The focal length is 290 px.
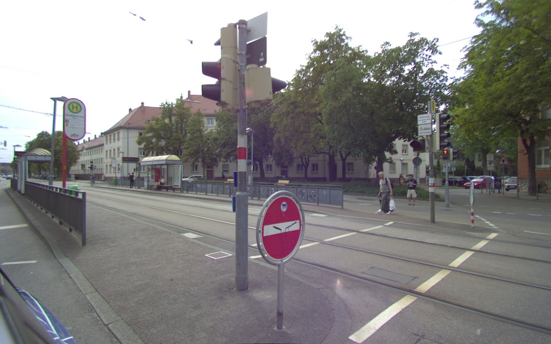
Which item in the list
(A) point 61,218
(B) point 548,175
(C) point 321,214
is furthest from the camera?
(B) point 548,175

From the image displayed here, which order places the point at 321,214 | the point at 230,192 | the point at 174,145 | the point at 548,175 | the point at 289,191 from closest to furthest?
1. the point at 321,214
2. the point at 289,191
3. the point at 230,192
4. the point at 548,175
5. the point at 174,145

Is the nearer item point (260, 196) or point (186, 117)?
point (260, 196)

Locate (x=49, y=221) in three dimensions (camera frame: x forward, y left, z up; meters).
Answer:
(7.70, 5.95, -1.32)

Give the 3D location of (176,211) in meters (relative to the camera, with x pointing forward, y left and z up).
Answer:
(10.95, 3.62, -1.51)

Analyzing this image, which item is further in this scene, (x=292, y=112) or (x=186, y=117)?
(x=186, y=117)

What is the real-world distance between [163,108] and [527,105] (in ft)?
165

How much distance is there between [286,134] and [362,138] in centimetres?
1063

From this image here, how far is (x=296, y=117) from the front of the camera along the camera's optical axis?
2678 cm

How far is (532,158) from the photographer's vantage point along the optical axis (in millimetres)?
25063

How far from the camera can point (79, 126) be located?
8.27 meters

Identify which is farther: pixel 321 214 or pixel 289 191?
pixel 289 191

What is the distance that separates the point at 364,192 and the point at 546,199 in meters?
11.2

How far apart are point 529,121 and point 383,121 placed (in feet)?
41.3

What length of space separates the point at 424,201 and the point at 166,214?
1495cm

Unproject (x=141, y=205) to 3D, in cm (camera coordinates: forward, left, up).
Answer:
(1353, 614, -157)

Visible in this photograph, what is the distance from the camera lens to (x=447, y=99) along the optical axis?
18.8m

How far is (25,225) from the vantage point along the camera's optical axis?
7902mm

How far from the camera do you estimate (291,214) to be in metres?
10.2

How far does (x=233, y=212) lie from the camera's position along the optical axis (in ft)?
35.6

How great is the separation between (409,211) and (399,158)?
1505 inches

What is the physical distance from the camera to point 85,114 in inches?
329

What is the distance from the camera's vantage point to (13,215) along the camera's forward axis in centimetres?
993
